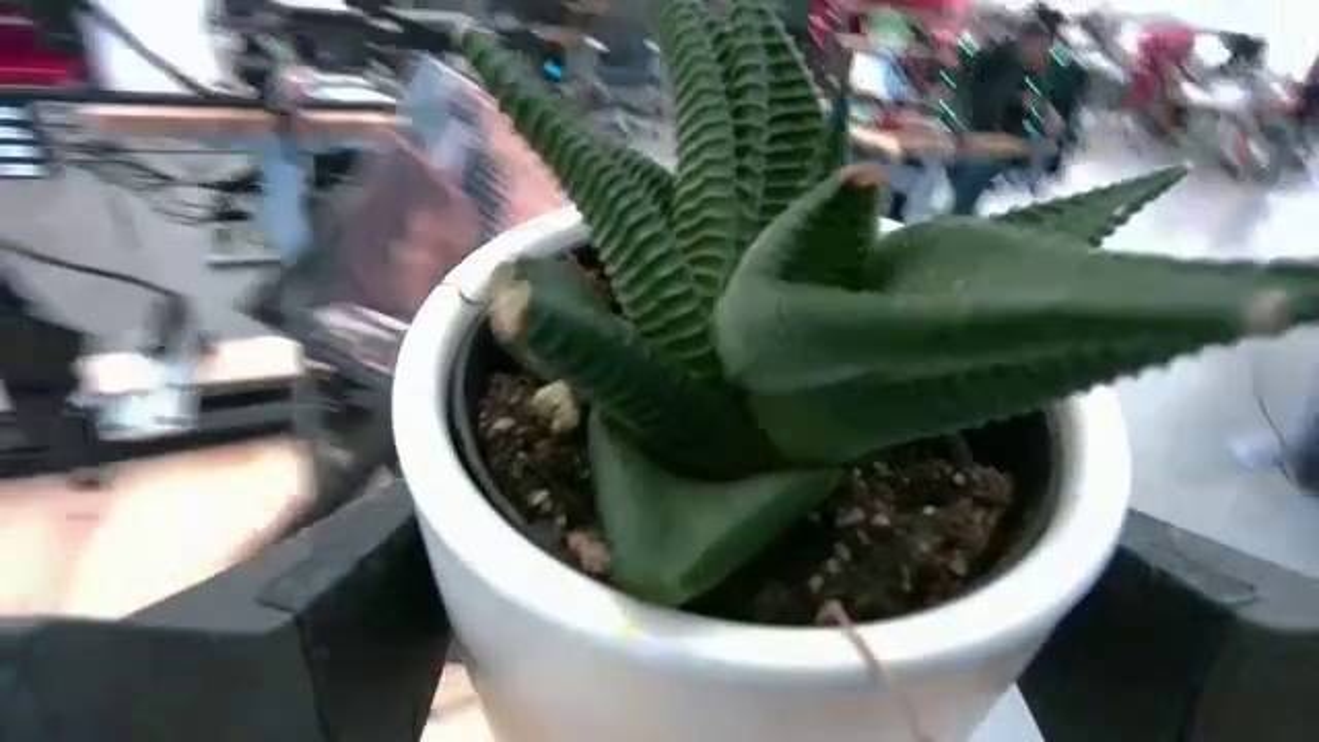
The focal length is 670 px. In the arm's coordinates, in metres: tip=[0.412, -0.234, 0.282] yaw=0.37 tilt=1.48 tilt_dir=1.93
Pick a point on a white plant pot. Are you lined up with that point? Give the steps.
White plant pot: pixel (602, 668)
Going straight down, the gripper lands at: (722, 484)
Offset right in the image ~ -0.016 m
Offset up in the image ~ -0.050 m
Image right, in the arm's axes = (cos(yaw), sin(yaw)) = (cos(0.37), sin(0.37)) = (0.932, 0.362)
Image up, in the arm's axes = (-sin(yaw), cos(yaw)) = (-0.362, 0.932)
Move = offset right * image right + offset up * image up = -0.016 * (0.932, 0.362) + (-0.050) * (-0.362, 0.932) = (0.003, -0.052) m
Goal = tip + move = (0.412, -0.234) + (0.003, -0.052) = (0.415, -0.286) m
Distance to move = sqrt(0.003**2 + (-0.052)**2) = 0.052 m
Lined up (within 0.02 m)? 0.052 >= 0.02, so no
